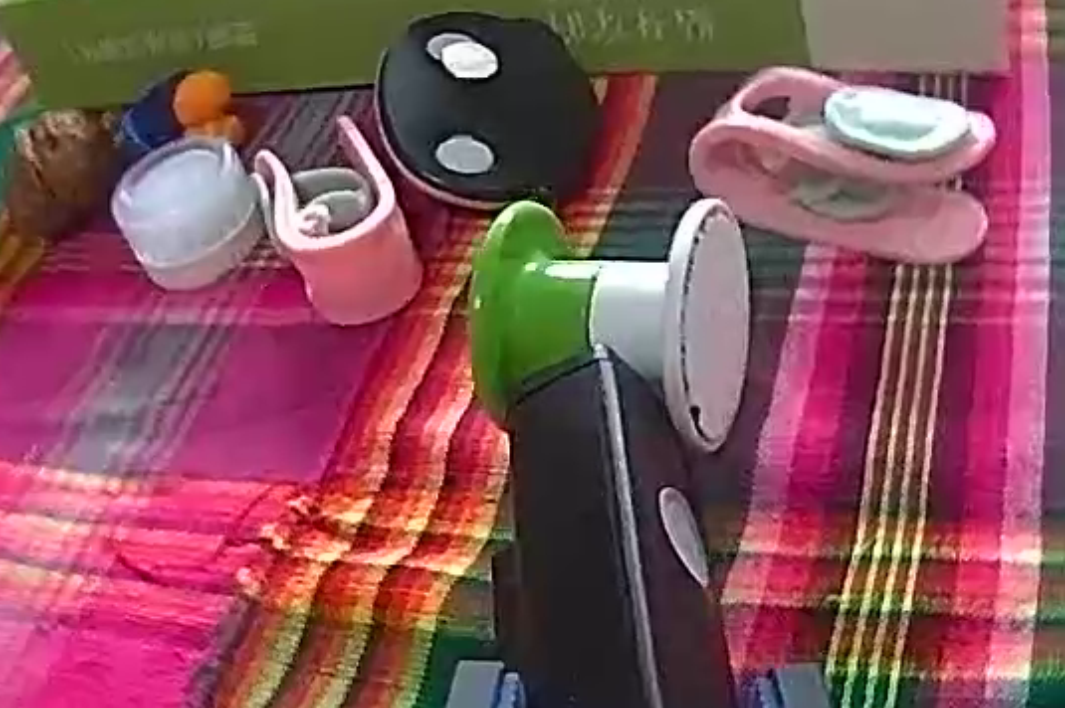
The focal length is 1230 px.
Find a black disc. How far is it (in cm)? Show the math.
Position in the image: (484, 108)
Edges: (373, 100), (600, 130)
Size in the image = sqrt((600 - 373)**2 + (130 - 100)**2) = 229 px
Real size ~ 4.2 cm
Depth = focal length * real size / size in the image = 1230 * 4.2 / 229 = 22.6 cm
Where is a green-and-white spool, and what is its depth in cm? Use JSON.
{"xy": [614, 307], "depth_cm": 16.0}
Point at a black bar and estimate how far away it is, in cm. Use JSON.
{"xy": [624, 595], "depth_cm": 12.6}
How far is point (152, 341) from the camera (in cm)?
22.2
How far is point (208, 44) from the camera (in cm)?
26.4
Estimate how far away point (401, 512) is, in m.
0.18
